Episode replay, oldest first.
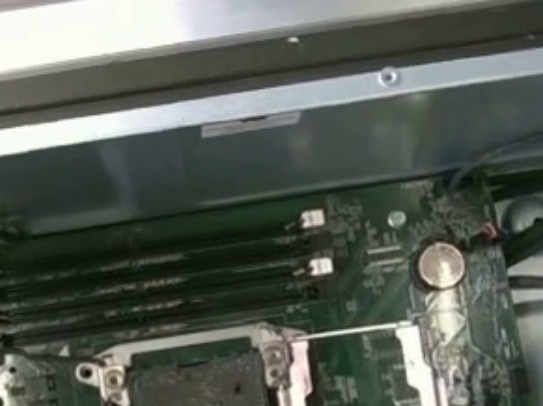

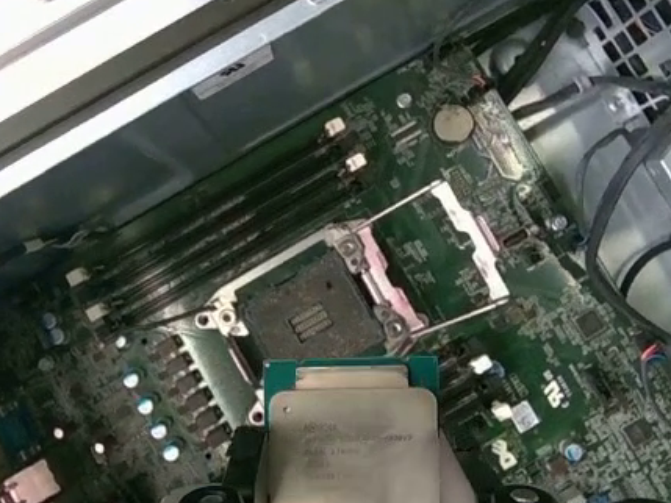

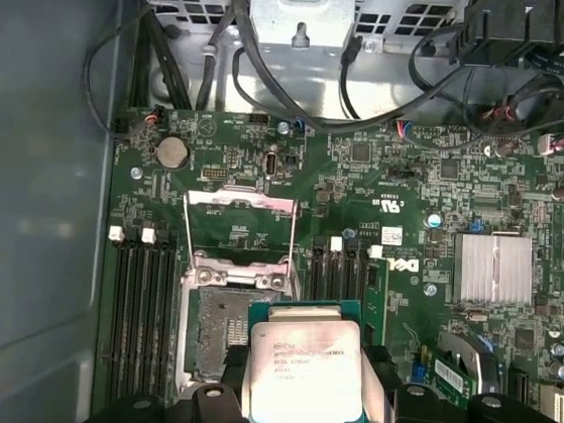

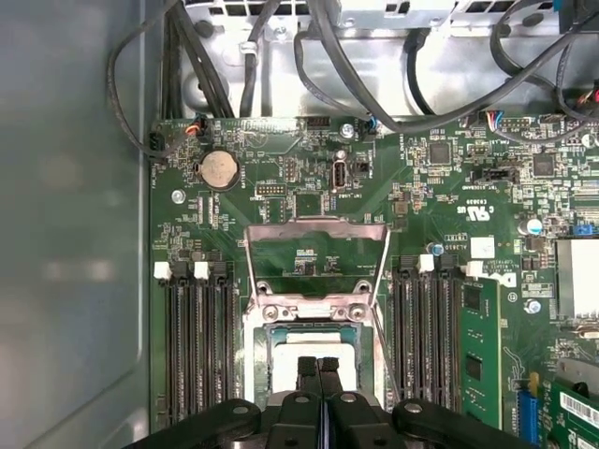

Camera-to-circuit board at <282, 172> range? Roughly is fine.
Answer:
0.21 metres
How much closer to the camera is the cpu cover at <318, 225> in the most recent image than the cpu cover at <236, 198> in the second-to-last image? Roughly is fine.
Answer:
0.05 metres
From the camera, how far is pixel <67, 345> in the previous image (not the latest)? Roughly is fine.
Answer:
0.23 metres
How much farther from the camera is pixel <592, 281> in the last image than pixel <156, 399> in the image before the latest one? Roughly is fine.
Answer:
0.09 metres
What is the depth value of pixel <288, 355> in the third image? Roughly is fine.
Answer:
0.15 metres
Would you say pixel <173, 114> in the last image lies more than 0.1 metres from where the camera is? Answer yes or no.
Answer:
yes
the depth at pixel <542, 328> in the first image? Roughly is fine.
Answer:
0.35 metres
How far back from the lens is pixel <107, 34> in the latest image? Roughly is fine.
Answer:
0.17 metres
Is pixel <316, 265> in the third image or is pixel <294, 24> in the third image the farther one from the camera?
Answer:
pixel <316, 265> in the third image
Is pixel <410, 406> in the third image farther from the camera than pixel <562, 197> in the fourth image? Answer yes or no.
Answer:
no
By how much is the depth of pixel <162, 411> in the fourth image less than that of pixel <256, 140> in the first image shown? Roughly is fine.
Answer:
0.05 metres
